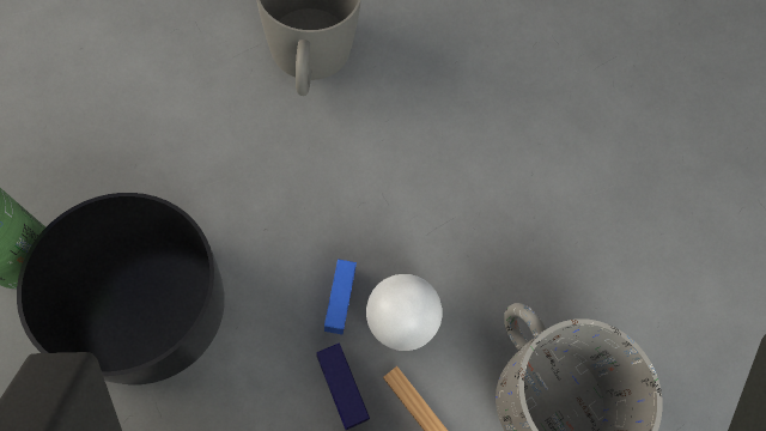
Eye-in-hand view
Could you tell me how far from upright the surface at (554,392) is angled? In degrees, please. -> 90
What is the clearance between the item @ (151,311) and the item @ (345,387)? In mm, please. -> 76
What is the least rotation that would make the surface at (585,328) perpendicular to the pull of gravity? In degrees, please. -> 87
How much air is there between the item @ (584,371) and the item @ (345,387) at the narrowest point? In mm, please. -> 95
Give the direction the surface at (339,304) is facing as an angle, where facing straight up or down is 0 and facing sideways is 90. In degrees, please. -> 0
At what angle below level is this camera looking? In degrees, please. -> 68
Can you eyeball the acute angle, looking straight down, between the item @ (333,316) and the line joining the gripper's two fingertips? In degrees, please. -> 79
